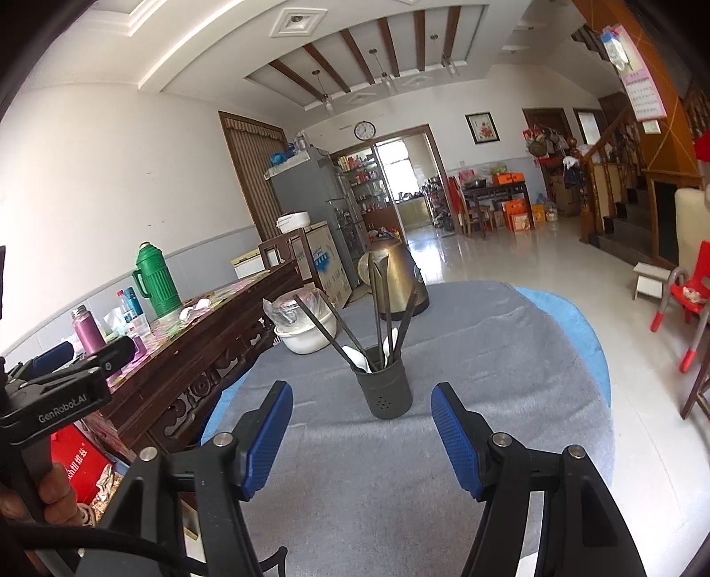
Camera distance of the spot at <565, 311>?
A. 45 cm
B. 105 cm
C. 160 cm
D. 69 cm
A
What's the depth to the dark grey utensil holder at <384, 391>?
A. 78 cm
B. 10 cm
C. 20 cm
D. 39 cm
D
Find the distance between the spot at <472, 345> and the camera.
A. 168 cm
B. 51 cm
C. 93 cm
B
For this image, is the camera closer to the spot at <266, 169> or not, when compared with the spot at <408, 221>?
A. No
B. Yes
B
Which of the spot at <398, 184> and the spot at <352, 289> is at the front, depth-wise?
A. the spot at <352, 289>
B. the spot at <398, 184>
A
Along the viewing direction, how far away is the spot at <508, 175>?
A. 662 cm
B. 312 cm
B
